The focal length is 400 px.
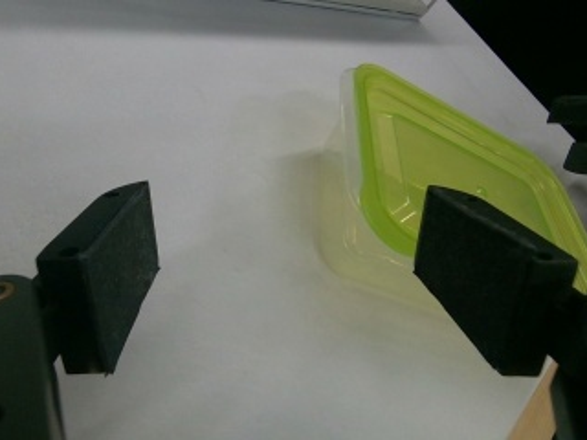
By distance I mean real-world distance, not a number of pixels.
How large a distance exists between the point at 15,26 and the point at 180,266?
128 mm

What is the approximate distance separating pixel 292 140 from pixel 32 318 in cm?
17.6

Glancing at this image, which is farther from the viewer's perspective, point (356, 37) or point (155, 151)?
point (356, 37)

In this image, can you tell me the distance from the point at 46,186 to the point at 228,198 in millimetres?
71

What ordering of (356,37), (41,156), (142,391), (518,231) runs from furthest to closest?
1. (356,37)
2. (41,156)
3. (142,391)
4. (518,231)

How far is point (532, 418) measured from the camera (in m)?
0.20

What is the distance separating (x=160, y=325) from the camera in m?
0.13

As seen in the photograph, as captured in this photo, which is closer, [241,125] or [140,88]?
[140,88]

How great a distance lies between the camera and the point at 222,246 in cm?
15.9

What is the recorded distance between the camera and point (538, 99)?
589mm

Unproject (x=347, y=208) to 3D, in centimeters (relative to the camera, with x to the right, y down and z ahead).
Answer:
(2.8, -0.6, 21.5)

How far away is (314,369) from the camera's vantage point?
0.15 meters

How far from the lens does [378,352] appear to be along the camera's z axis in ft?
0.57

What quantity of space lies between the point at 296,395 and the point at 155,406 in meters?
0.05

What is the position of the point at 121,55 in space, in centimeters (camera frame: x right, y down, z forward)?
(-8.3, -8.0, 18.6)

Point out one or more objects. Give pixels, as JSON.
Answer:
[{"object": "box", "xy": [457, 173]}]

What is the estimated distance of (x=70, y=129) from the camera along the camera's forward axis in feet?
0.49

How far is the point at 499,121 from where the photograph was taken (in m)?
0.41
